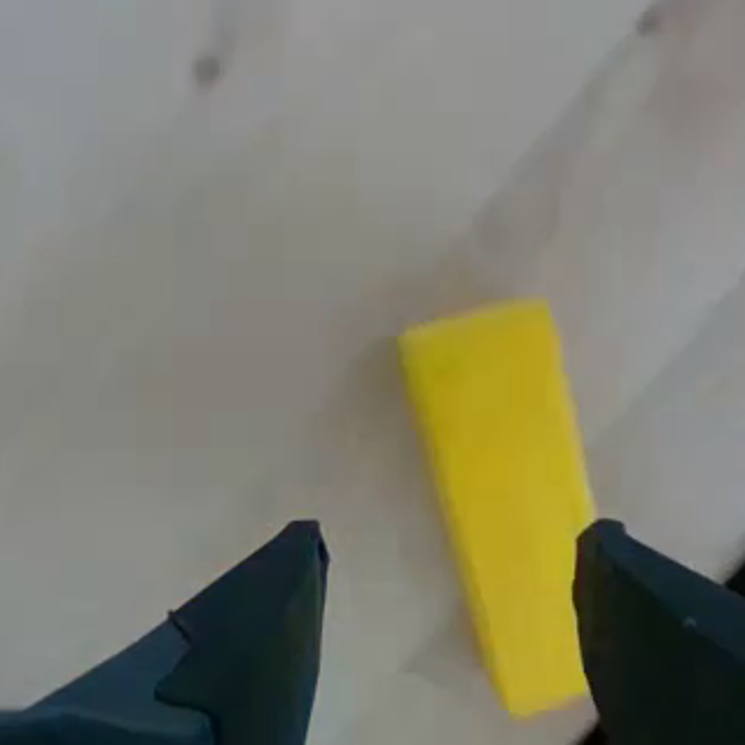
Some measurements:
[request] For this image, determine the depth of the yellow bar block at 482,358. [mm]
[reply] 131 millimeters
[request] Ignore everything else; how wide is the yellow bar block at 482,358 (mm)?
[reply] 27 millimeters
